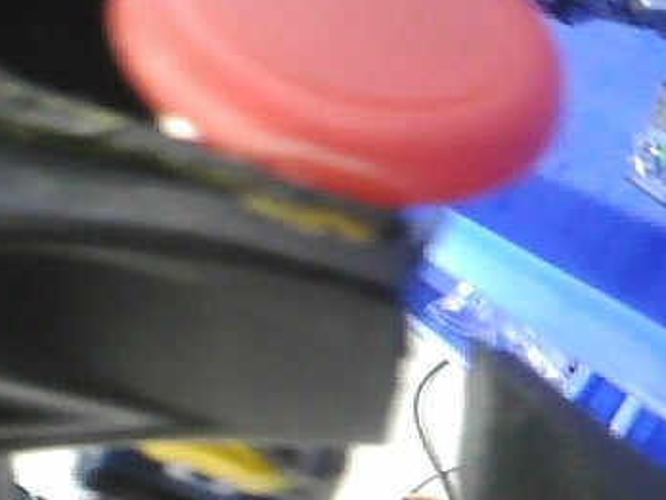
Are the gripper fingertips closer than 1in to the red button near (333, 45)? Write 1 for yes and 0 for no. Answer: 0
